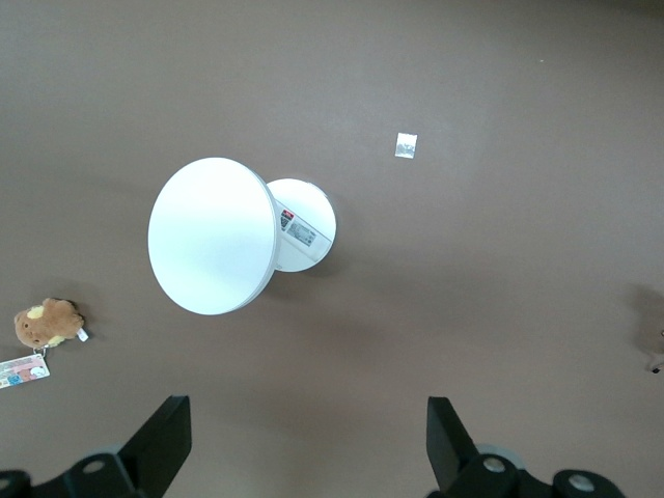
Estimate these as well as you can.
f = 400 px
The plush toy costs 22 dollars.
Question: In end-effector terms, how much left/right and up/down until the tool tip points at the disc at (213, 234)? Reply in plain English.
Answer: Needs 0.078 metres left and 0.064 metres up to point at the disc at (213, 234).

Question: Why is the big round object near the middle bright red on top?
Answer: The big round object's top is actually white, not red.

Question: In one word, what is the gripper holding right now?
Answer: Nothing

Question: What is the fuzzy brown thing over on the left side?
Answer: A small plush toy animal

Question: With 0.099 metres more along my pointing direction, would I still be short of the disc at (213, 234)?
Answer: yes

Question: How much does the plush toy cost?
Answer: 22 dollars

